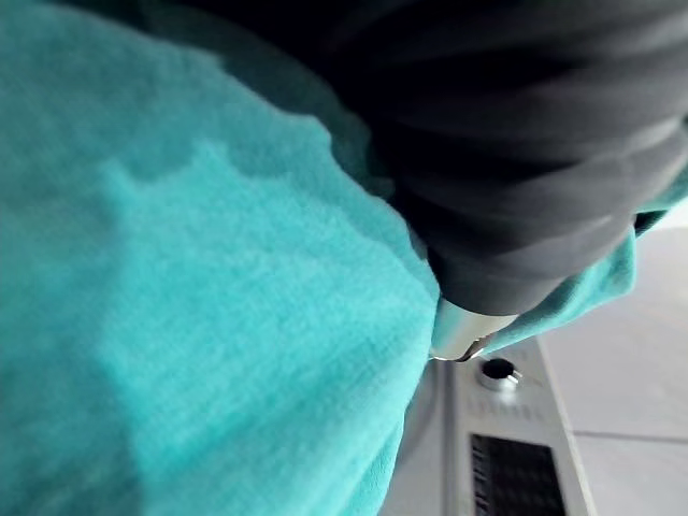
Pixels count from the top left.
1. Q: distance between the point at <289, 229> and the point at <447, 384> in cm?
40.3
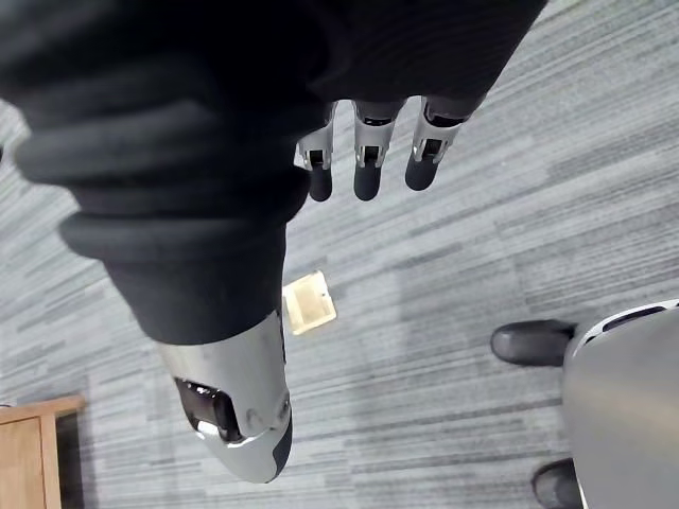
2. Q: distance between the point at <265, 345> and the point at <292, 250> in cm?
66.1
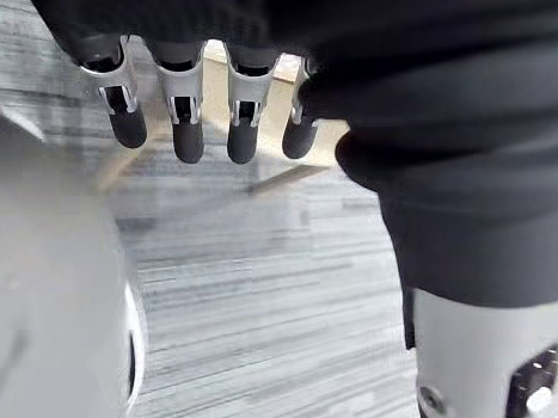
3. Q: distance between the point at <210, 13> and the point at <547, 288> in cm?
8.5
